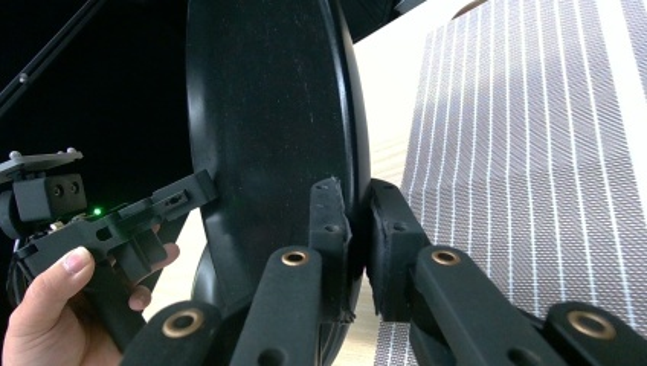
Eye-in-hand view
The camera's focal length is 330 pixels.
Q1. distance camera the spot at pixel (414,48)
(Unit: cm)
A1. Approximately 39.3 cm.

Q2. Measure the spot at pixel (572,57) to the spot at pixel (463,264), straight line. (Unit: cm)
A2. 25.8 cm or so.

Q3. Quick sanity check: the spot at pixel (93,258) more than 9 cm out from the camera? (yes/no)
A3. yes

Q4. Which is further into the scene, the spot at pixel (463,264) or the spot at pixel (621,310)?
A4. The spot at pixel (621,310) is the farther one.

Q5. Checking: how far is the spot at pixel (505,121) from my camera right now? (Unit: cm)
A5. About 25.6 cm.

Q6. The spot at pixel (510,118) closer than 11 cm to the lens? (yes/no)
A6. no

Q7. how far is the spot at pixel (414,48) from the spot at pixel (621,310) in real life
(Unit: cm)
A7. ~32.5 cm

